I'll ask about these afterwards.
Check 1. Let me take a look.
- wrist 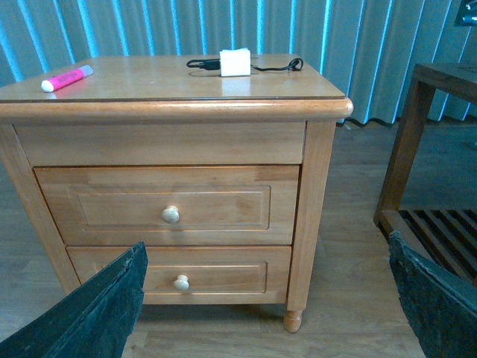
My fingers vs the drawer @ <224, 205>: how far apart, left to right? Left by 3.0 cm
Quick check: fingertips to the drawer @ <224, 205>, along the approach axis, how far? 28.4 cm
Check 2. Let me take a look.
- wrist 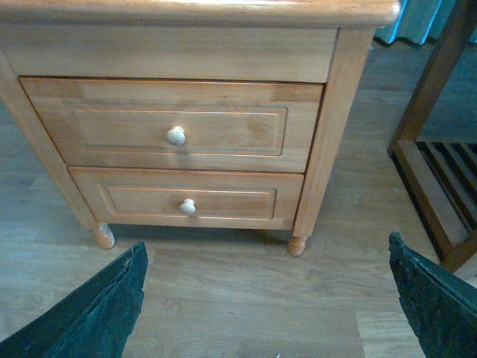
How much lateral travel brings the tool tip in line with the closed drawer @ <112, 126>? Left by 18.0 cm
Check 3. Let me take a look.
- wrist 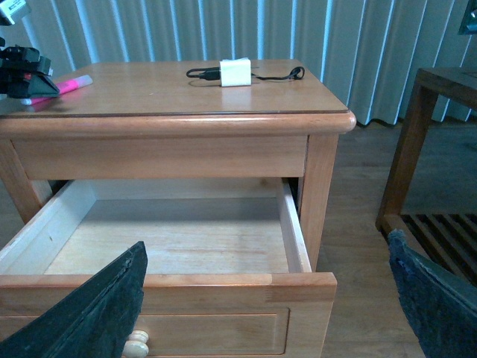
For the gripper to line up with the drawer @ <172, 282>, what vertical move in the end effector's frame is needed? Down by 13.1 cm
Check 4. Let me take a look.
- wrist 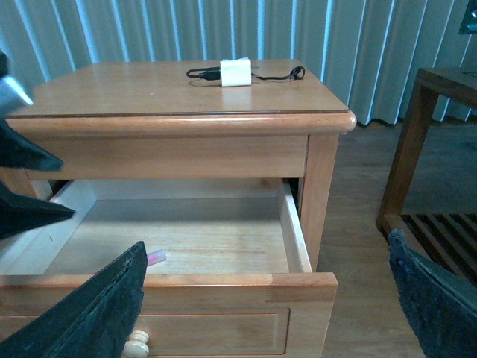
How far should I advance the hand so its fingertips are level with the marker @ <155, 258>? 22.4 cm
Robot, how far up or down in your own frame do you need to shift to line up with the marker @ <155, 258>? Down by 22.6 cm
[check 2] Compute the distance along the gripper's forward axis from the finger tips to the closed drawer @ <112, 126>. 30.8 cm
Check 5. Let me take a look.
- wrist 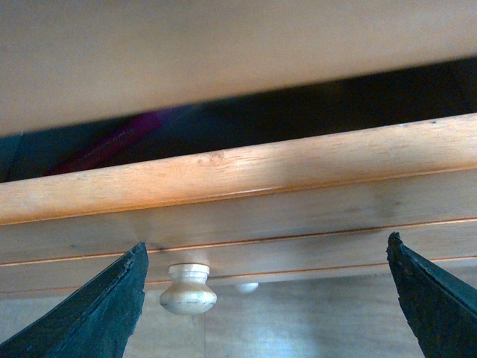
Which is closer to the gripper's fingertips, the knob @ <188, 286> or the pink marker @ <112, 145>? The knob
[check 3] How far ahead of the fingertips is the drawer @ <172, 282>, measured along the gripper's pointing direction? 10.0 cm
